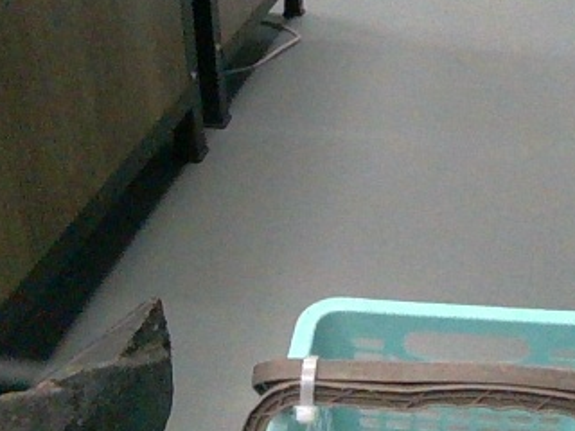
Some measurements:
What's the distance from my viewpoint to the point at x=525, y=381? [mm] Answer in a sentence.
I'd estimate 383 millimeters.

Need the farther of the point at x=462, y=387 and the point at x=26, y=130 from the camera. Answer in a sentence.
The farther one is the point at x=26, y=130.

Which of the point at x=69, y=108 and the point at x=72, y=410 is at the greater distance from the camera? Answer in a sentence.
My answer is the point at x=69, y=108.

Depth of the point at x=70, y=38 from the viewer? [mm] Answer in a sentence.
It's about 817 millimeters away.

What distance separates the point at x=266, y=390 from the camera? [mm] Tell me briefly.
About 418 millimeters from the camera.

